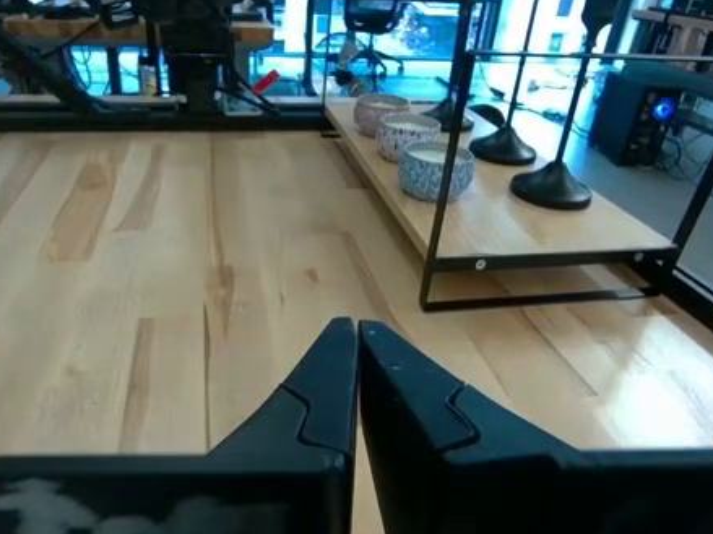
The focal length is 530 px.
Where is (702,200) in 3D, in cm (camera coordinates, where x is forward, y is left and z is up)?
(40.8, -25.6, 5.0)

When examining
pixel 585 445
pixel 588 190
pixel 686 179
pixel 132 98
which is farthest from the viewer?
pixel 686 179

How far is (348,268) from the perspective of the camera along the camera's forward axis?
433 millimetres

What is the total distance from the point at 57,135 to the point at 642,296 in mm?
678

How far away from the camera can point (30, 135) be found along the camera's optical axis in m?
0.641

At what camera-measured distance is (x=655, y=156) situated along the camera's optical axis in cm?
328.5

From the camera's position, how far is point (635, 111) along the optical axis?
3.123 m

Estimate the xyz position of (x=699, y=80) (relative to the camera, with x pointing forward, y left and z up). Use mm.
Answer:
(2924, -1824, 999)

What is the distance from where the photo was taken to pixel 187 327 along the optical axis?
34.6cm

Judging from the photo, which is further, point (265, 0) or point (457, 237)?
point (265, 0)

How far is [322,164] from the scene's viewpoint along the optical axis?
25.00 inches

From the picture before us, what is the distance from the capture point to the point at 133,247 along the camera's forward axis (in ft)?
1.404

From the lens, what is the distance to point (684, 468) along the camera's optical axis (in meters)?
0.036

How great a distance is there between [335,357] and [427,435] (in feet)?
0.081

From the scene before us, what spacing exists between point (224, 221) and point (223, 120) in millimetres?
277

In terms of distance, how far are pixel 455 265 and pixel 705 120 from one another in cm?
341.4

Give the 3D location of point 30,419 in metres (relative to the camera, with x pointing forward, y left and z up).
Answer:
(0.266, 0.173, -0.081)

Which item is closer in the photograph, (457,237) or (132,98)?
(457,237)

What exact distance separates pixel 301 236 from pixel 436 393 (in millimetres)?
407

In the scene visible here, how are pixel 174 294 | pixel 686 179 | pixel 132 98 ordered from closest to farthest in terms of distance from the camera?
pixel 174 294, pixel 132 98, pixel 686 179

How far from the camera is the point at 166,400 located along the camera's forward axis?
289 mm

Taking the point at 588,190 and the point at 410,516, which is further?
the point at 588,190

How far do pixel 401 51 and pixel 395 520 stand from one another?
16.525 feet
